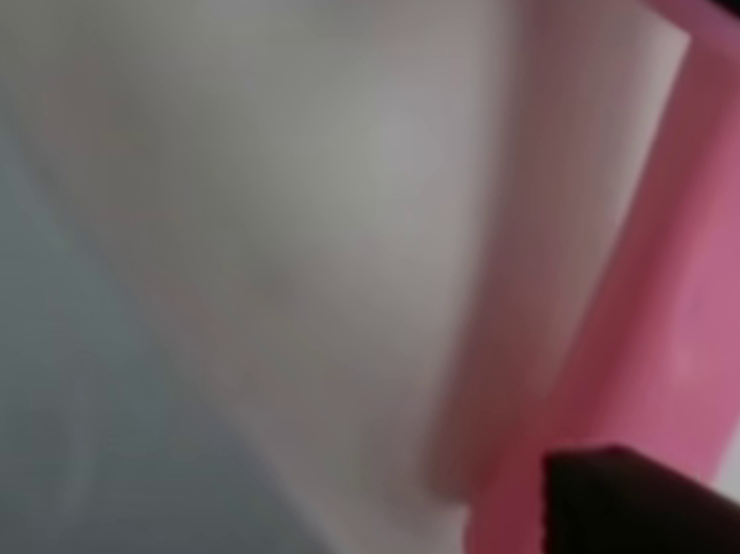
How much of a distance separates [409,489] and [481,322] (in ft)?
0.072

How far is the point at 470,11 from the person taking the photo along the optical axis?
17.5 centimetres

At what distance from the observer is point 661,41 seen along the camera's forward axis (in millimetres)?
180

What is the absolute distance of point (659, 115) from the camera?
0.593ft

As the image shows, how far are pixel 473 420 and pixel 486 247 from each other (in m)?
0.021

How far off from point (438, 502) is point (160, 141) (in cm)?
5.5

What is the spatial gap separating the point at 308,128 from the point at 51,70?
0.096ft

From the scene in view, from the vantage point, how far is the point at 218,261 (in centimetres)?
17.9

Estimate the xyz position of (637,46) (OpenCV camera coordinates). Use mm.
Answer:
(29, -25, 179)

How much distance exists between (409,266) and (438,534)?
0.110ft

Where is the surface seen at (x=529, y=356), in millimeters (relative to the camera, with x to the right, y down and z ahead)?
(18, 9, 189)

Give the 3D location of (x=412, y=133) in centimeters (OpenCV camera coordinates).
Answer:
(0.5, -1.6, 17.9)

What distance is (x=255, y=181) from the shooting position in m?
0.178

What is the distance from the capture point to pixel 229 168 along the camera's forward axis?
0.579ft

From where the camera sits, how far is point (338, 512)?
0.192 meters

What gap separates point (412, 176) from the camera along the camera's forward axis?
0.181 meters

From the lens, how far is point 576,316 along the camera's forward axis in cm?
18.9
